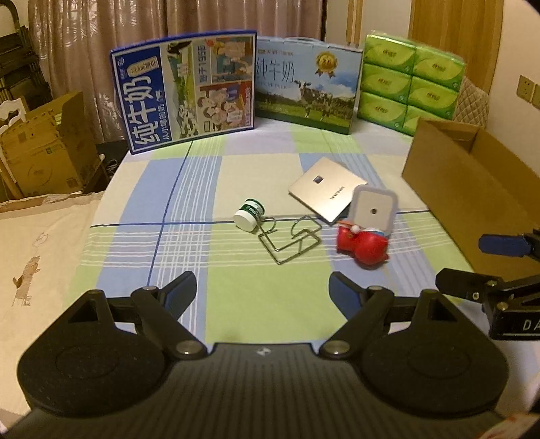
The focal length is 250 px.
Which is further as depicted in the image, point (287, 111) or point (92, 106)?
point (92, 106)

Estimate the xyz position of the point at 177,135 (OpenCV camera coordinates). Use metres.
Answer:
(-0.176, -0.160, 0.481)

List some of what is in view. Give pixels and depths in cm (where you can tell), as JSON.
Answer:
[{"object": "flat silver plate", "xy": [326, 193], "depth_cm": 35.5}, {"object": "toppled small green-and-white bottle", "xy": [250, 213], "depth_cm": 31.5}, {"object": "bent wire rack", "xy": [289, 241]}, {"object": "checked bedspread", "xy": [236, 176], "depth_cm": 41.6}]

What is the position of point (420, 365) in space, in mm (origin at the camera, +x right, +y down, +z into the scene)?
(40, 38, 45)

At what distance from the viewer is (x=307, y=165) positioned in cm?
44.3

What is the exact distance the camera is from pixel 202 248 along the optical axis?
1.004 feet

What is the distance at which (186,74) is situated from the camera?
40.1 cm

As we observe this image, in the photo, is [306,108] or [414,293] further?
[306,108]

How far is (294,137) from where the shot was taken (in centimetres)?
52.1

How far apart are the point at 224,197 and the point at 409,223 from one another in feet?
0.946

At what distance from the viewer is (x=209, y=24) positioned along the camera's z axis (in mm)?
1069

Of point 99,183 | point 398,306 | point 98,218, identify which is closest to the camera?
point 398,306

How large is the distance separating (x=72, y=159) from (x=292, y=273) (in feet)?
3.323

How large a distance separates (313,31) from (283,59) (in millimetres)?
1006

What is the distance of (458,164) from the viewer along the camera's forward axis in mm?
278

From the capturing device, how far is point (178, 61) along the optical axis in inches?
14.87

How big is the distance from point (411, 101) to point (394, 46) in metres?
0.146

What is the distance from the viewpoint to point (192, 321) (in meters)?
0.233
